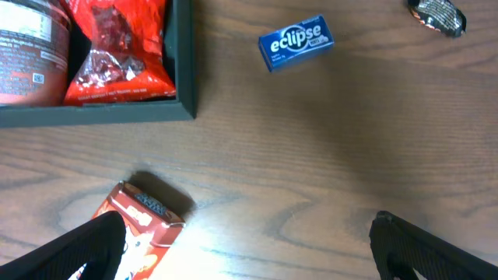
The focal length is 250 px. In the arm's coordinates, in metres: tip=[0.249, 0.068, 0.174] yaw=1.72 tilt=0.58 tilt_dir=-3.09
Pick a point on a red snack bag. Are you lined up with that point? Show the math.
Red snack bag: pixel (121, 76)
Going straight down, the gripper lands at: (236, 195)
Gap right in the picture ~ -0.109 m
Gap up in the picture ~ 0.111 m
Picture right, in the arm's axes = (cos(yaw), sin(yaw)) = (cos(1.72), sin(1.72)) = (-0.149, 0.989)
Picture up, in the arm's axes = (-sin(yaw), cos(yaw)) = (-0.989, -0.149)
Move = gap right * picture right + gap up * picture up = -0.109 * (-0.149, 0.989) + 0.111 * (-0.989, -0.149) = (-0.094, -0.124) m
New position = tip + move = (0.249, 0.068) + (-0.094, -0.124) = (0.155, -0.056) m
Length of the move = sqrt((-0.094)**2 + (-0.124)**2) = 0.156 m
Lined up (within 0.02 m)? 0.156 >= 0.02, so no
